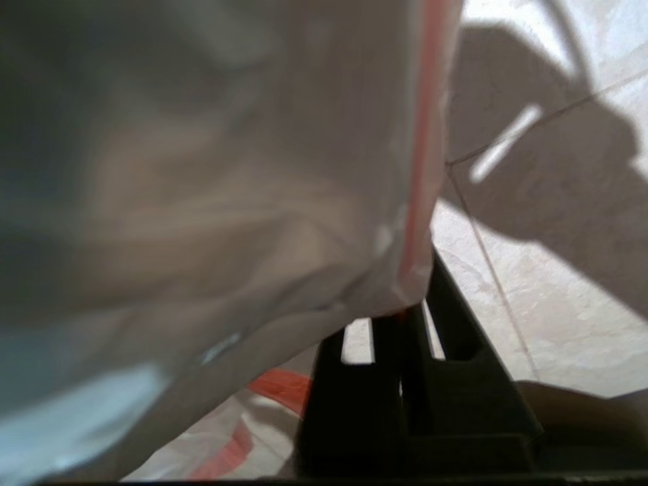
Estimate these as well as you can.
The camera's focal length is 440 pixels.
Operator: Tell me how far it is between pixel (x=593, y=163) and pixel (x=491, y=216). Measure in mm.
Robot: About 81 mm, straight-line.
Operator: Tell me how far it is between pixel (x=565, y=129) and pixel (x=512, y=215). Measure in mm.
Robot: About 72 mm, straight-line.
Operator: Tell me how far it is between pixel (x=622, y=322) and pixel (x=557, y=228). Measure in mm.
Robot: About 141 mm, straight-line.
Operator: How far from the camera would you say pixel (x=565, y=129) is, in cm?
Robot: It's about 28.9 cm away.
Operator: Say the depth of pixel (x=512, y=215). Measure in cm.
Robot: 32.8 cm, roughly.
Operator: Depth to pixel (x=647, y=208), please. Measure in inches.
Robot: It's about 12.6 in away.
